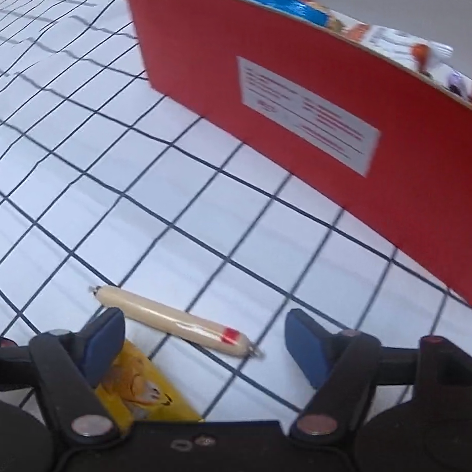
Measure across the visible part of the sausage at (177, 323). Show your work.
Actual span ≈ 9.1 cm
Opposite edges: (92, 293), (260, 353)
Apparent span = √((260 - 92)² + (353 - 293)²) = 178 px
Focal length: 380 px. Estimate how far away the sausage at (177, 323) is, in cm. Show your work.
Distance = focal length × actual span / apparent span = 380 × 9.1 / 178 = 19.4 cm
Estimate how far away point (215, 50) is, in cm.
19.1
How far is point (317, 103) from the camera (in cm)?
16.3
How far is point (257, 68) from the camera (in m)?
0.177
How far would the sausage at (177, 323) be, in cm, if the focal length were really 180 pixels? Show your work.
Distance = focal length × actual span / apparent span = 180 × 9.1 / 178 = 9.2 cm
